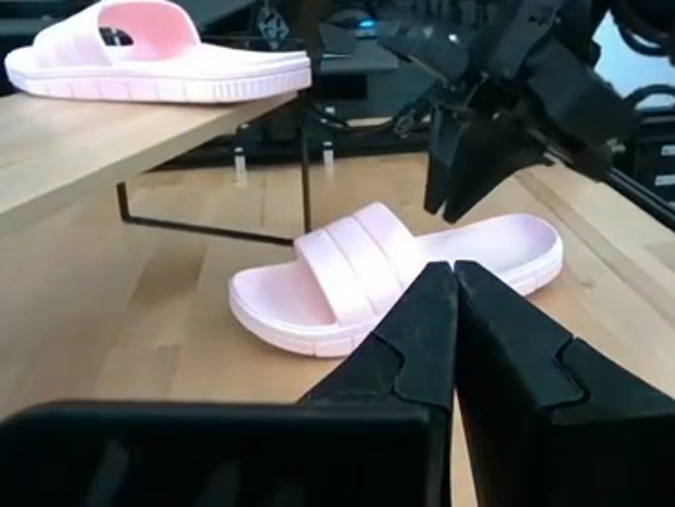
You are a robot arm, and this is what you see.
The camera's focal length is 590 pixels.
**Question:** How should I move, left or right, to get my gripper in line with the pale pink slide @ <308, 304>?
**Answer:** left

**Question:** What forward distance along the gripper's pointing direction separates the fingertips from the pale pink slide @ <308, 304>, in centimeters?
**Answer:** 25.2 centimeters

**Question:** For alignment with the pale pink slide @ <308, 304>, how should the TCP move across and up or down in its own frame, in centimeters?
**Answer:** 7.1 centimeters to the left and 15.9 centimeters down

